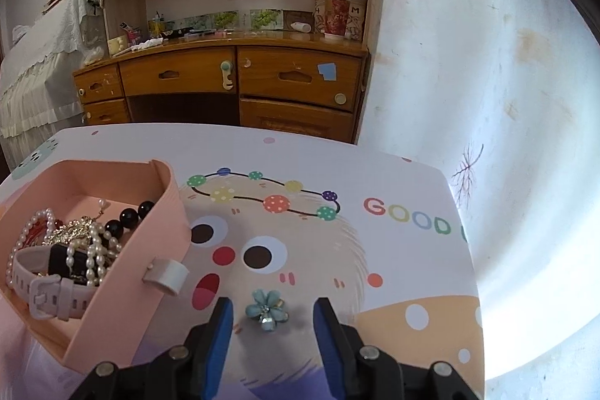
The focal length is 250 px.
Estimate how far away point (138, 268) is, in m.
0.114
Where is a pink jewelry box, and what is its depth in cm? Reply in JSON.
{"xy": [135, 285], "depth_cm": 11.3}
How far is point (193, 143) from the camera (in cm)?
26.0
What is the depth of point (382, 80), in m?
0.261
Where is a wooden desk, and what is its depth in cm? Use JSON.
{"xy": [230, 77], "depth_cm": 62.0}
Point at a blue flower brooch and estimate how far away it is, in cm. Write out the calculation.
Position in the image: (268, 310)
Edge pixels: (258, 321), (280, 294)
Span in pixels = √((280 - 258)² + (321 - 294)²) = 35 px
Physical span ≈ 1.9 cm
Distance from the camera = focal length · physical span / span in pixels = 250 · 1.9 / 35 = 13.6 cm
